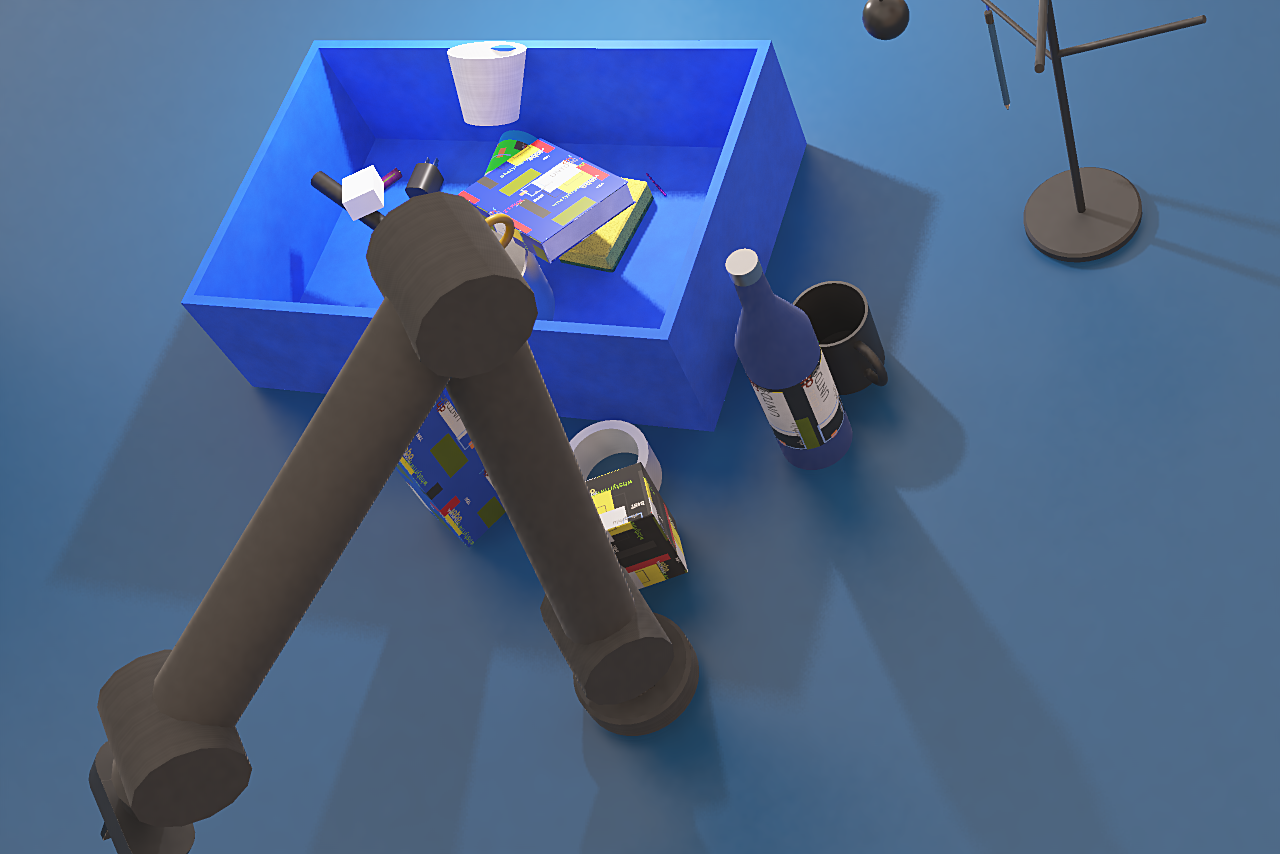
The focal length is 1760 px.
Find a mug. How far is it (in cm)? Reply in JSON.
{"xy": [837, 322], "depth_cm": 187.0}
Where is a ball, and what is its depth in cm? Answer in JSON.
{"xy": [885, 18], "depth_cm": 157.6}
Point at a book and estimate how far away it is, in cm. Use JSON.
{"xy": [550, 198], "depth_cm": 193.5}
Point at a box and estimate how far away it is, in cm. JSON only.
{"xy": [638, 525], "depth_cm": 169.9}
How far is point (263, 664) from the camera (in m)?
1.316
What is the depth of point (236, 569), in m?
1.292
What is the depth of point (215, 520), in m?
2.016
